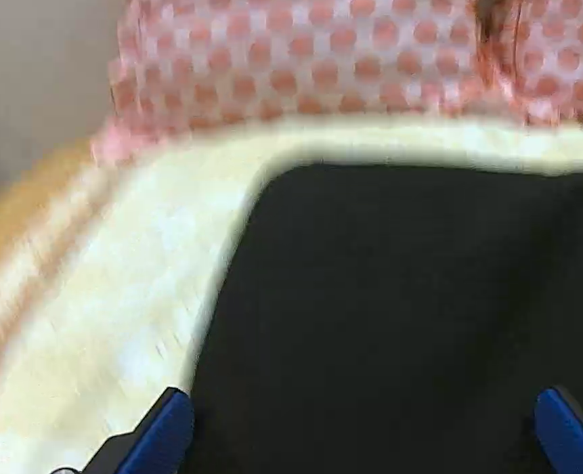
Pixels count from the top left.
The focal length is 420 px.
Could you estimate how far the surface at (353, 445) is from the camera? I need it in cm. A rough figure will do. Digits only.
12
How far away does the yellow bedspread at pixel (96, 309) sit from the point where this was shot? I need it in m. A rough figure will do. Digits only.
0.23
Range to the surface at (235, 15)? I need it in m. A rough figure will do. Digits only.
0.41
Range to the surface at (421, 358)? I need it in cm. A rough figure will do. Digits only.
14
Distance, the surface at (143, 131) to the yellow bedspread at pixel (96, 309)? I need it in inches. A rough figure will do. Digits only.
13
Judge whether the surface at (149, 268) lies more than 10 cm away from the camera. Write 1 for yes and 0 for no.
1
